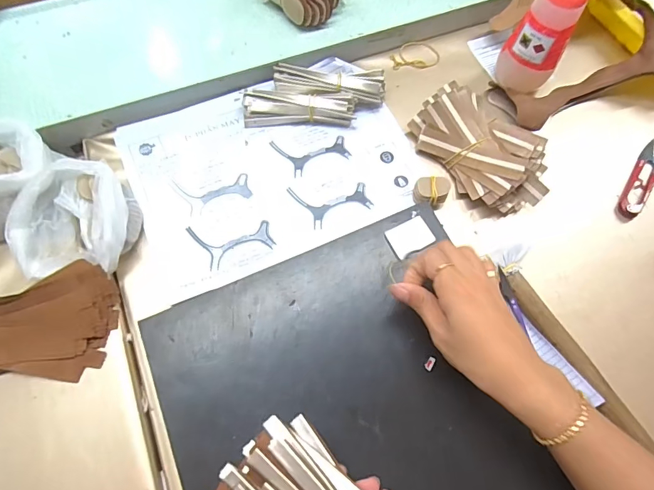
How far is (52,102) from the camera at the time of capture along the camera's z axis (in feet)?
1.490

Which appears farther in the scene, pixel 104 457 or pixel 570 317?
pixel 570 317

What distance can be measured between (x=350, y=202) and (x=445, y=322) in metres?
0.183

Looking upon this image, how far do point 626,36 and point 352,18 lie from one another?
35.1cm

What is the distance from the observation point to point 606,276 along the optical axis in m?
0.420

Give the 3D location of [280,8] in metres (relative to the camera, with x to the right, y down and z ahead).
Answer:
(-0.057, -0.289, 0.509)

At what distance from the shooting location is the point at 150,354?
364 millimetres

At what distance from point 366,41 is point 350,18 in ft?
0.109

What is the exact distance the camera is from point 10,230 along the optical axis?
38.7 centimetres

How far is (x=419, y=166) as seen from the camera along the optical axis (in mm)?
462

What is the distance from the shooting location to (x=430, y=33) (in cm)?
52.8

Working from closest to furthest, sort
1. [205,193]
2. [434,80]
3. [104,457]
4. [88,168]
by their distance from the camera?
[104,457] → [88,168] → [205,193] → [434,80]

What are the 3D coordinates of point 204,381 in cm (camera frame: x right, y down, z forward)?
(-10.4, 11.6, 35.5)

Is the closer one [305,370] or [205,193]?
[305,370]

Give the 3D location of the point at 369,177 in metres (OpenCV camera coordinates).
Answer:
(0.048, -0.075, 0.457)

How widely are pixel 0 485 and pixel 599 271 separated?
0.574 m

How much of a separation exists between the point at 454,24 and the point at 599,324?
1.306ft

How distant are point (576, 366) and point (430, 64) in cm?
38.5

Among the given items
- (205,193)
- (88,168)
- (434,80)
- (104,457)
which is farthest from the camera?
(434,80)

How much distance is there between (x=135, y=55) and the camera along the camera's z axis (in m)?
0.495

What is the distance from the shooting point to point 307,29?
0.501 m

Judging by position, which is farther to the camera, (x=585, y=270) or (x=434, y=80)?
(x=434, y=80)

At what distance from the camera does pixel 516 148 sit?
1.446ft
